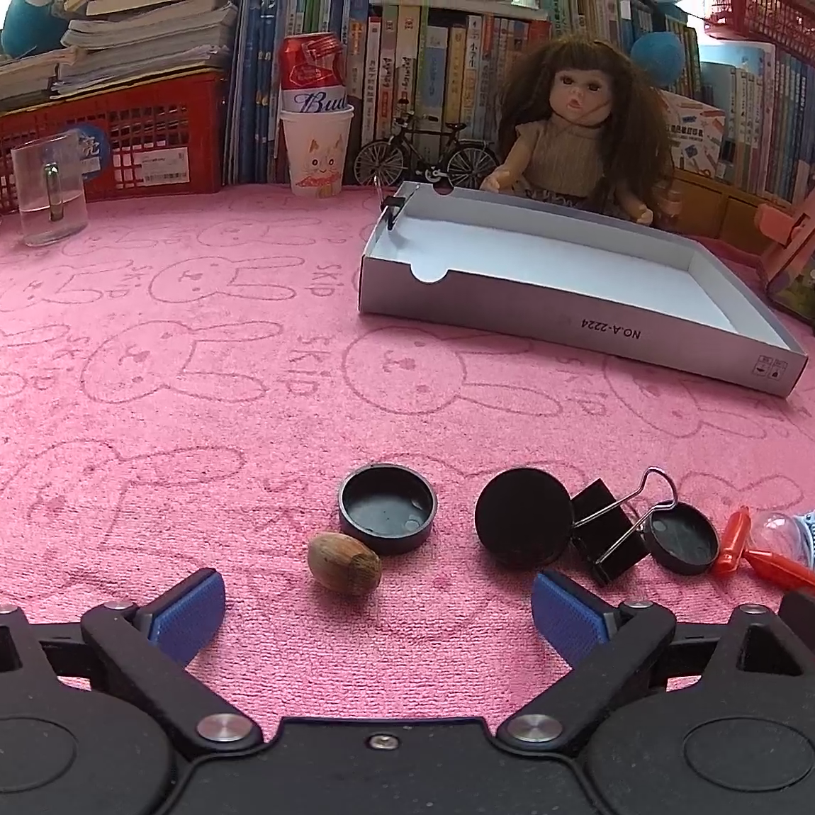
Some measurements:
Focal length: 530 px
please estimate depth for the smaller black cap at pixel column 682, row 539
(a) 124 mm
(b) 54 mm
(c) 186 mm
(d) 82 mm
(c)
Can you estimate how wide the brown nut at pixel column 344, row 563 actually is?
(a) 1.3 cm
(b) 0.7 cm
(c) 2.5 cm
(c)
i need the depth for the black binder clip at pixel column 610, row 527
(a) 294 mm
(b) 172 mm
(b)
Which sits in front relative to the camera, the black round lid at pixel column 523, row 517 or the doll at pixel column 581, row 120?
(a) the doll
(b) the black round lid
(b)
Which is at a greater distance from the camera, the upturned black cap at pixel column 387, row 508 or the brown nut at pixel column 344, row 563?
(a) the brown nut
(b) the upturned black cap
(b)
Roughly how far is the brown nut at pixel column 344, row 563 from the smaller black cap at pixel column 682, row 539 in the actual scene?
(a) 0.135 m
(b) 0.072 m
(a)
